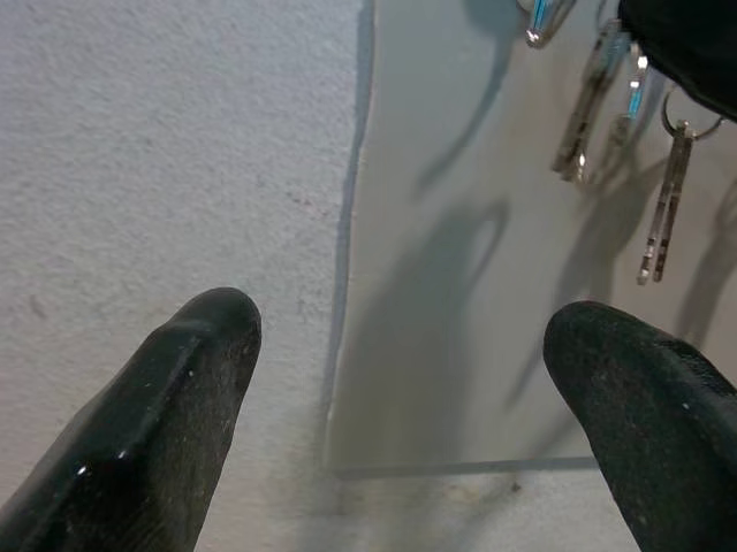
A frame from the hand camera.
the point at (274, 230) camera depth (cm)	16.3
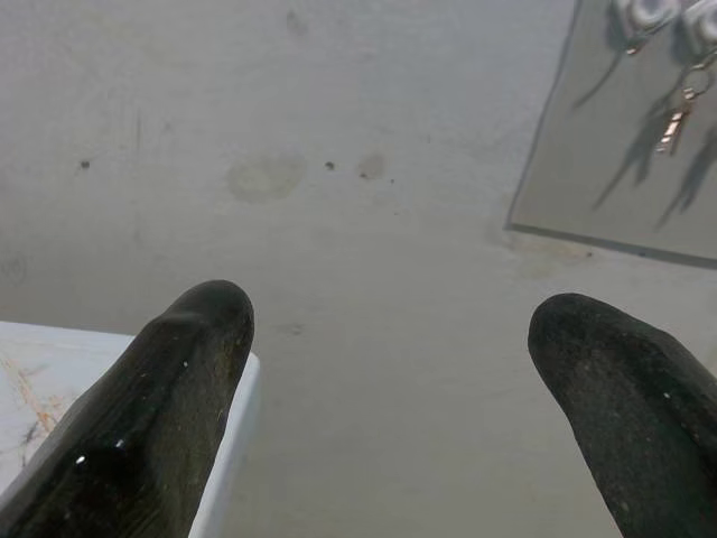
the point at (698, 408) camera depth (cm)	6.1
